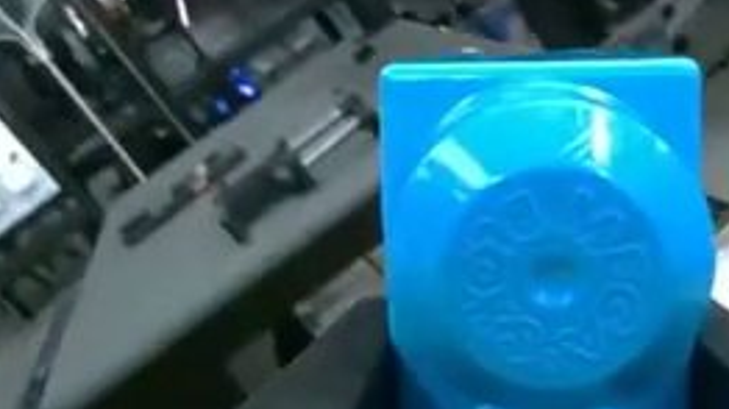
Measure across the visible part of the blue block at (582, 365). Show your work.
Actual span ~ 2.6 cm
Endpoints: (401, 368), (685, 364)
Span in pixels = sqrt((685 - 401)**2 + (368 - 364)**2) = 284 px
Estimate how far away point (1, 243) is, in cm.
278.8
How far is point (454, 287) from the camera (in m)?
0.076
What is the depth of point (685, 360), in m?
0.086
